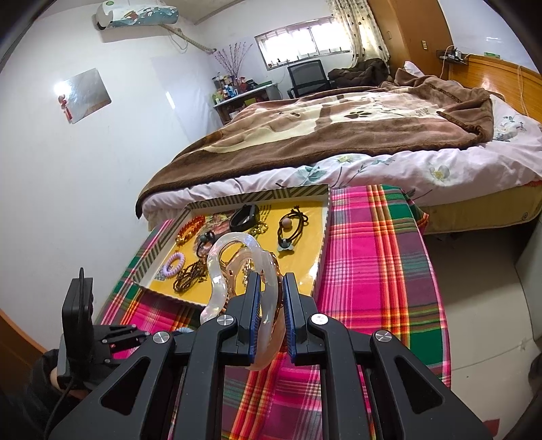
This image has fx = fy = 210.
pixel (175, 171) or pixel (332, 105) in front:
Pixel (175, 171).
closest between pixel (112, 122) and pixel (205, 126):
Pixel (112, 122).
depth separation pixel (273, 366) to pixel (394, 273):
0.03 metres.
pixel (286, 241) range from camera:
0.29 metres.
spatial distance pixel (332, 105) to pixel (273, 366):
1.25 metres.
pixel (205, 126)–pixel (112, 122) distance:
1.17 metres.
